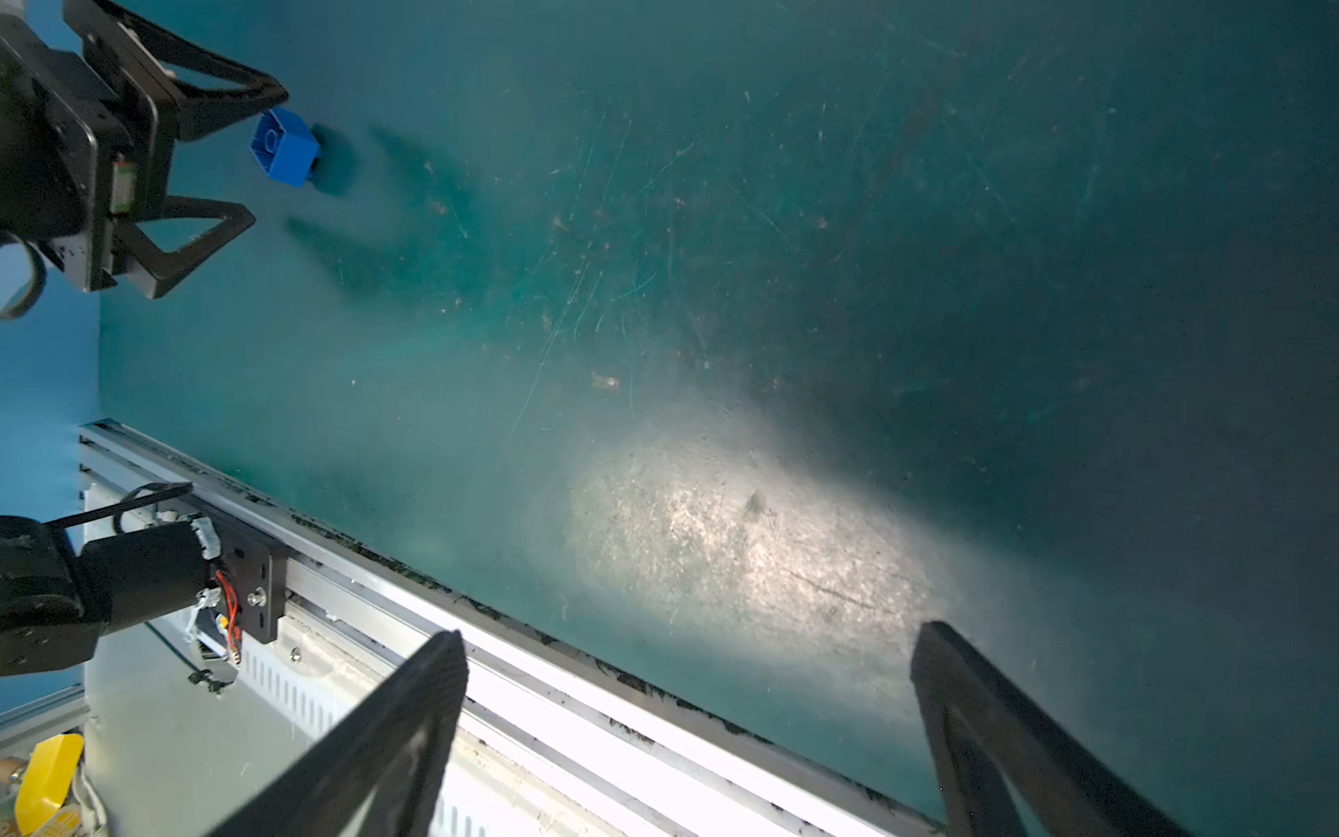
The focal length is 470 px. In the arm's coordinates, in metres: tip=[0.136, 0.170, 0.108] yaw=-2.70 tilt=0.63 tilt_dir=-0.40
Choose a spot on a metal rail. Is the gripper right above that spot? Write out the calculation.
Metal rail: pixel (508, 653)
Where the gripper would land: (778, 522)
Gap right in the image ≈ -0.139 m
Gap up in the image ≈ -0.079 m
Image right, in the arm's axes = (cos(yaw), sin(yaw)) = (cos(-2.70), sin(-2.70)) = (-0.904, -0.427)
Image up, in the arm's axes = (-sin(yaw), cos(yaw)) = (0.427, -0.904)
Move = gap right × image right + gap up × image up = -0.139 × (-0.904, -0.427) + (-0.079) × (0.427, -0.904) = (0.092, 0.131) m
Goal = tip + move = (0.136, 0.170) + (0.092, 0.131) = (0.228, 0.301) m
Distance to move = √(0.092² + 0.131²) = 0.160 m
Lined up (within 0.02 m)? 0.160 ≥ 0.02, so no
